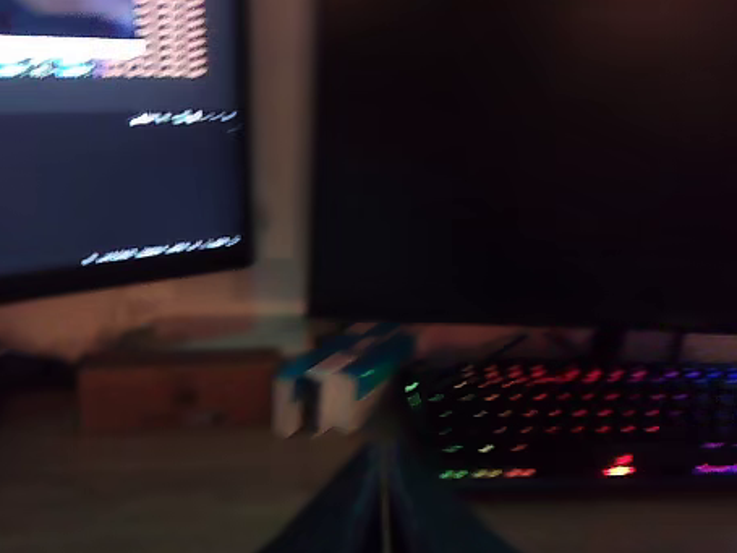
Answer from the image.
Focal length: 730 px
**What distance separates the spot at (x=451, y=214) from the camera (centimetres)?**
The camera is 49 cm from the spot at (x=451, y=214).

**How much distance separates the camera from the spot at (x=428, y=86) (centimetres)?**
Depth: 45 cm.

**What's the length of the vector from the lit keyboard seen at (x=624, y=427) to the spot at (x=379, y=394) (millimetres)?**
Around 186 mm.

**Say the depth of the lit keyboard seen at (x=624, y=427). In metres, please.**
That's 0.54 m.

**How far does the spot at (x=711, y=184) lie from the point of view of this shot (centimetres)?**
Depth: 48 cm.

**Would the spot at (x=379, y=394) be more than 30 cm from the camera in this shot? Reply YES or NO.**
YES

